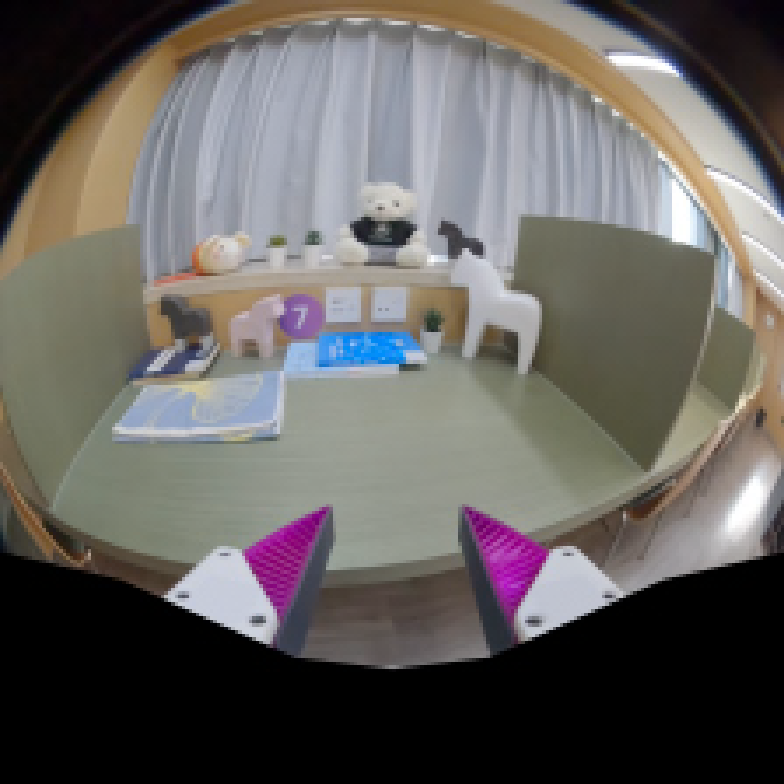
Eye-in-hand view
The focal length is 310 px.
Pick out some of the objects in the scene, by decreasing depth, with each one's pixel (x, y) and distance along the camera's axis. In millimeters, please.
1. black horse figurine: [453, 232], 765 mm
2. white wall socket: [386, 302], 753 mm
3. small potted plant: [278, 246], 748 mm
4. small potted plant: [432, 334], 747 mm
5. white wall socket: [341, 302], 730 mm
6. purple round sign: [302, 316], 730 mm
7. small potted plant: [313, 243], 726 mm
8. blue book: [334, 348], 693 mm
9. white teddy bear: [386, 204], 673 mm
10. white horse figurine: [491, 302], 671 mm
11. blue book: [302, 358], 663 mm
12. orange white plush toy: [222, 253], 645 mm
13. pink horse figurine: [257, 320], 641 mm
14. black horse figurine: [187, 323], 602 mm
15. dark blue book: [155, 365], 568 mm
16. blue book: [246, 407], 486 mm

